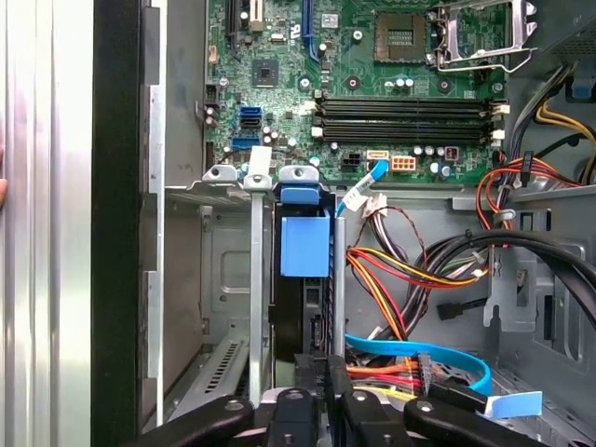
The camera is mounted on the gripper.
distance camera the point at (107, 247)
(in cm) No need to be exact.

14 centimeters

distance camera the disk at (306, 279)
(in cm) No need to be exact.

16 centimeters

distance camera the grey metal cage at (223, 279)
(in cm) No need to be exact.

31 centimeters

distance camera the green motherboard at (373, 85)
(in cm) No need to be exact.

30 centimeters

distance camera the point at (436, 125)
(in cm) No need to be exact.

29 centimeters

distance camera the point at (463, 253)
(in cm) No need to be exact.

30 centimeters

